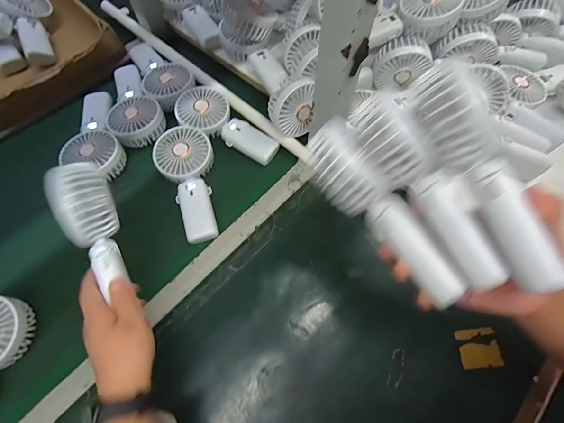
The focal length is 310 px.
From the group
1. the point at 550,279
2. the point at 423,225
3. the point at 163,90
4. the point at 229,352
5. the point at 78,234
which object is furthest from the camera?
the point at 163,90

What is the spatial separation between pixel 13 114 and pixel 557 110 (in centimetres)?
90.8

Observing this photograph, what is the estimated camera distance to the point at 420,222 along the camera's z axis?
24.9 centimetres

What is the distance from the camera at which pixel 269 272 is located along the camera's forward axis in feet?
1.42

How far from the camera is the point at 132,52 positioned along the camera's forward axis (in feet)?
1.96

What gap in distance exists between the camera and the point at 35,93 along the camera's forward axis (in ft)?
1.72

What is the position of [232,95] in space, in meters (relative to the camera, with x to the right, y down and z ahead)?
(-0.085, -0.198, 0.532)

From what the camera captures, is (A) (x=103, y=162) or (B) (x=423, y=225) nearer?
(B) (x=423, y=225)

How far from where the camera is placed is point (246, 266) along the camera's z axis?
42.9cm

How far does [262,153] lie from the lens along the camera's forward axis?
498 millimetres

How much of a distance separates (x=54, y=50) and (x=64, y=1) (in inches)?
6.26

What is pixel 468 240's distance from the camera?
0.749 ft

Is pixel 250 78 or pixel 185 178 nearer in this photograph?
pixel 185 178

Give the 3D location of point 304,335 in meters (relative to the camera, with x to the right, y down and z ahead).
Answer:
(0.030, 0.164, 0.410)

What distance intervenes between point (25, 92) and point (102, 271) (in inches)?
15.85

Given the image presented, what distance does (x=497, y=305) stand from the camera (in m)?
0.26

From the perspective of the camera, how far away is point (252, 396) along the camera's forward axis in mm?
368

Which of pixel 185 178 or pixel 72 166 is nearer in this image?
pixel 72 166

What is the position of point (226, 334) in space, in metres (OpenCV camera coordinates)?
(-0.070, 0.156, 0.394)

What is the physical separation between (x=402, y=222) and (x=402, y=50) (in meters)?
0.34

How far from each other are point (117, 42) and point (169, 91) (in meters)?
0.17

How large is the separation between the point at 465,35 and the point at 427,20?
0.09 meters

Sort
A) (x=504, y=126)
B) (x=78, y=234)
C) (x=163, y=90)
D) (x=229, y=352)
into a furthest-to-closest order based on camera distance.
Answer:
(x=163, y=90)
(x=504, y=126)
(x=229, y=352)
(x=78, y=234)
